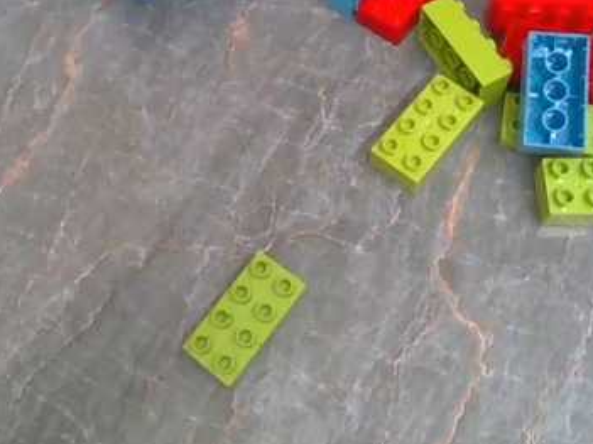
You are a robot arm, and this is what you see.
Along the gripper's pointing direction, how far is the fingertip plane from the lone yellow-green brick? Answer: 19.7 cm
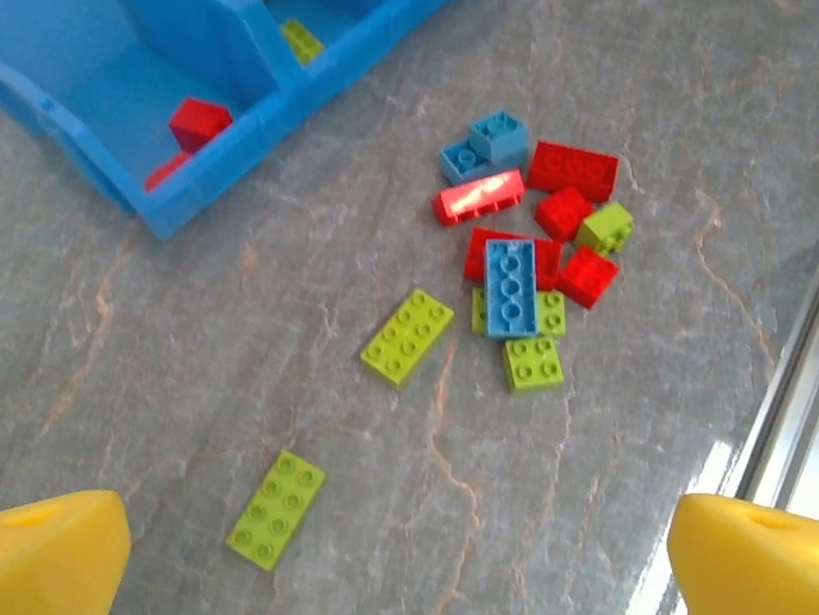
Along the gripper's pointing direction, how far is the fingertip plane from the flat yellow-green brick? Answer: 17.8 cm
